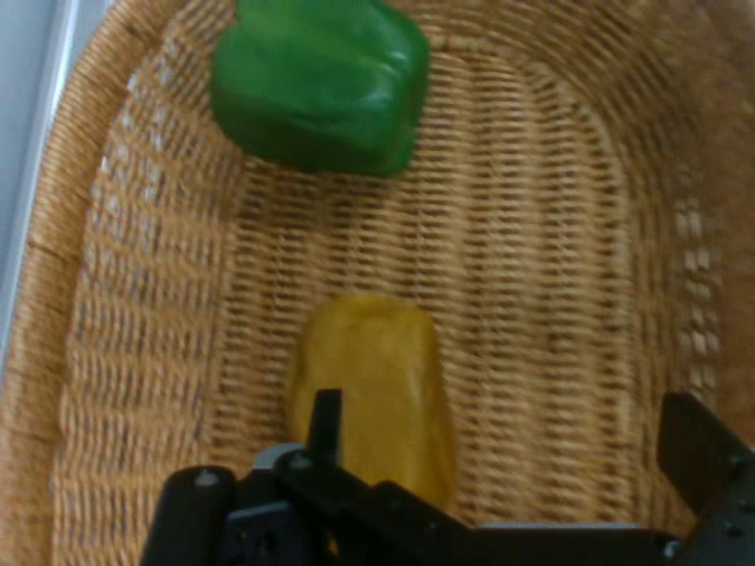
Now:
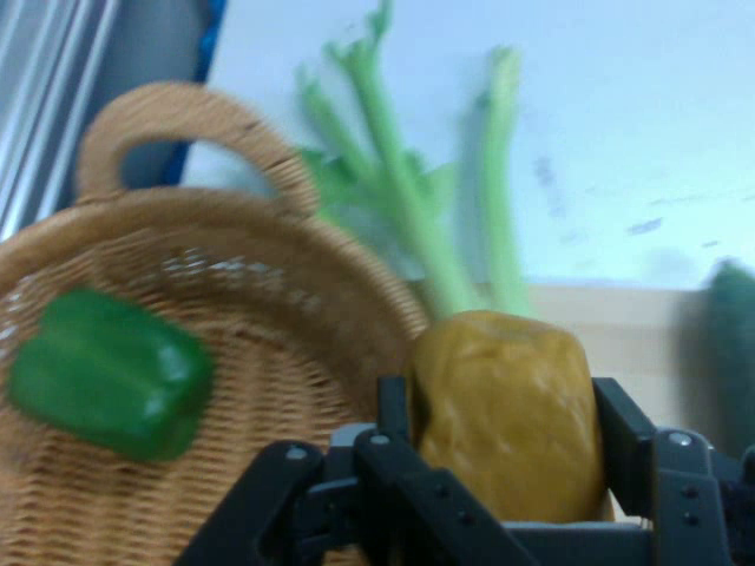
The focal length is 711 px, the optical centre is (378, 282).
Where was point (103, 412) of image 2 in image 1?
[326, 94]
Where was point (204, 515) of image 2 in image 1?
[434, 238]
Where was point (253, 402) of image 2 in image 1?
[472, 113]
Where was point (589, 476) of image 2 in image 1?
out of view
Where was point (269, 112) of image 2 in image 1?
out of view
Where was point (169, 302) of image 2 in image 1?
hidden
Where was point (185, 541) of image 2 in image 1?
[418, 264]
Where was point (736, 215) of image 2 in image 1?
out of view
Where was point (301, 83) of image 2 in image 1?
out of view
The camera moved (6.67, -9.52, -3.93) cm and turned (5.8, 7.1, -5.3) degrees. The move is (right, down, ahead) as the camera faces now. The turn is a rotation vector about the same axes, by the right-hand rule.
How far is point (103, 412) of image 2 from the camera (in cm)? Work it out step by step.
Same point in image 1: (326, 94)
Lens distortion: small
Corrected for the turn = (326, 94) rotated by (-5.8, -7.1, 5.3) degrees = (253, 159)
Parallax in y = 159 - 412 = -253 px
Pixels from centre = 159 - 282 = -123 px
Depth = (focal length * move down - pixels from centre * move ahead) / parallax = (711 * (-9.52) - (-123) * (-3.93)) / (-253) = (-6768.72 - 483.39) / (-253) = -7252.11 / (-253) = 28.7 cm
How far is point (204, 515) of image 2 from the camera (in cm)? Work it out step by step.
Same point in image 1: (434, 238)
Lens distortion: small
Corrected for the turn = (434, 238) rotated by (-5.8, -7.1, 5.3) degrees = (346, 311)
Parallax in y = 311 - 515 = -204 px
Pixels from centre = 311 - 282 = 29 px
Depth = (focal length * move down - pixels from centre * move ahead) / parallax = (711 * (-9.52) - 29 * (-3.93)) / (-204) = (-6768.72 - (-113.97)) / (-204) = -6654.75 / (-204) = 32.6 cm
